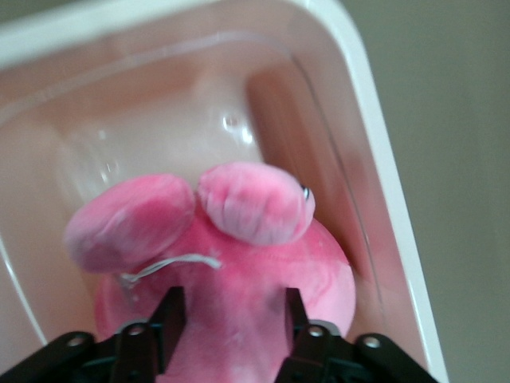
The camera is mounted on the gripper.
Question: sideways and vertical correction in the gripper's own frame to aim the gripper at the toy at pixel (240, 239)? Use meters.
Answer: Move the gripper 0.002 m to the right and 0.032 m up.

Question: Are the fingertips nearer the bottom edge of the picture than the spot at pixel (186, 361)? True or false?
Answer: False.

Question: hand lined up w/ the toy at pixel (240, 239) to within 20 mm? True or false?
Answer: false

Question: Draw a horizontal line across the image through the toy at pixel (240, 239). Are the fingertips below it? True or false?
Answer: True.

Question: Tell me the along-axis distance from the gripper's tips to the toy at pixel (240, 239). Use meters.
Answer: 0.013 m in the pointing direction.

